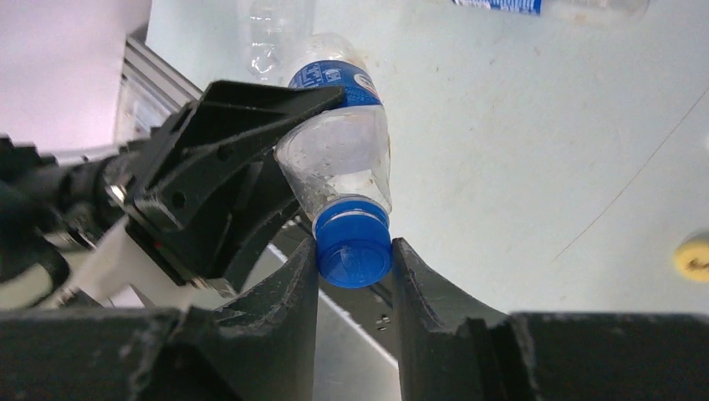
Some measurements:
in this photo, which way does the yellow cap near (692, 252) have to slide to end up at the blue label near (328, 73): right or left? left
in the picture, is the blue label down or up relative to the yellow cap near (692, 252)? up
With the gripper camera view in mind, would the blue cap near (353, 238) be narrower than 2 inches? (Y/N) Y
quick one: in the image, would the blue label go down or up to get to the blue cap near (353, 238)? down
